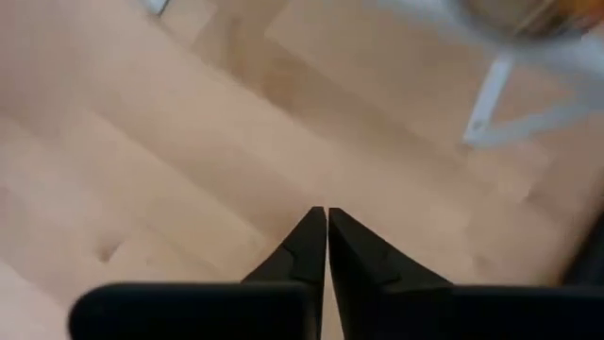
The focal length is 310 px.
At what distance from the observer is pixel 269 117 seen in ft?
0.869

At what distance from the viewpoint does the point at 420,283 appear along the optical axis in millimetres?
58

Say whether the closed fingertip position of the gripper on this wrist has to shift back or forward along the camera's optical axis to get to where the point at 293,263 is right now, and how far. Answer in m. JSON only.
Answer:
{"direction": "back", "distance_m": 0.043}

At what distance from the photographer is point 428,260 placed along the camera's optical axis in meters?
0.248

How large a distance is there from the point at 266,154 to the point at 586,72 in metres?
0.284

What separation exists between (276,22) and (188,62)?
87 mm

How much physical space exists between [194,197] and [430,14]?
26.2 cm

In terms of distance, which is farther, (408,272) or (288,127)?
(288,127)

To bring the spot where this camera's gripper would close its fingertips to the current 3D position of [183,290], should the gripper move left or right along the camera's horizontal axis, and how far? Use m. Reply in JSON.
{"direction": "left", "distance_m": 0.025}

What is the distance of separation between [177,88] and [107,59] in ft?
0.233

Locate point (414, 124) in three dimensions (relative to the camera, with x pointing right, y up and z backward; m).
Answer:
(0.097, 0.038, -0.261)

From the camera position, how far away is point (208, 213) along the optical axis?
0.842 feet

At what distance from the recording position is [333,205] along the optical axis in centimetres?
25.5

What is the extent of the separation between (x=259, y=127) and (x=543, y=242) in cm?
25.3

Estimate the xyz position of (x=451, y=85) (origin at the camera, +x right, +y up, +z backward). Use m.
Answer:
(0.131, 0.072, -0.264)

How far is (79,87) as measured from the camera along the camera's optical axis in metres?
0.270

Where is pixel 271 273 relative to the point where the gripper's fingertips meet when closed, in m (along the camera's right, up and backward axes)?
(-0.016, -0.003, 0.047)

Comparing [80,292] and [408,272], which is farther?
[80,292]

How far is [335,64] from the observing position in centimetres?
26.8

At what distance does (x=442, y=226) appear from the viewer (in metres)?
0.251

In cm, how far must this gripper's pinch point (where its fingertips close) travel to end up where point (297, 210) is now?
14.8

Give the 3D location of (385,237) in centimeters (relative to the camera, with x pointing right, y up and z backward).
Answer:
(7.0, -5.7, -25.1)

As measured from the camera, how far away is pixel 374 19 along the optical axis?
0.272m

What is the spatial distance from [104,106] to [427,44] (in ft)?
0.950

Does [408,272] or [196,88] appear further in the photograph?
[196,88]
